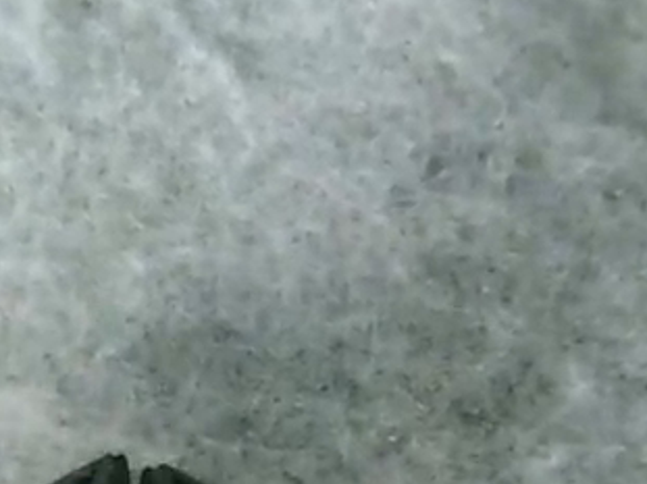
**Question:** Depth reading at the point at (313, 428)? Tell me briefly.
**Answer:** About 5.4 in.

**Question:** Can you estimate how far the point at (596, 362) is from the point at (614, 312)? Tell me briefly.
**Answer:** Just about 0.3 in.

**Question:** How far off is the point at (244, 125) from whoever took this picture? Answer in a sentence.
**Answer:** It's roughly 5.3 in from the lens.

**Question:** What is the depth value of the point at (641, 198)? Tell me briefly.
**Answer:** Maybe 5.9 in.

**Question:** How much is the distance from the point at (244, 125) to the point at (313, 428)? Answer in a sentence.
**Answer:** It comes to 1.8 in.

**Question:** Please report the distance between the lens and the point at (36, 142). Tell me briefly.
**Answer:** 5.1 in or so.

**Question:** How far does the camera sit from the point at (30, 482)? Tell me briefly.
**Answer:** Close to 5.1 in.

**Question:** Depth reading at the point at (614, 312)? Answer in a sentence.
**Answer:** The depth is 5.9 in.

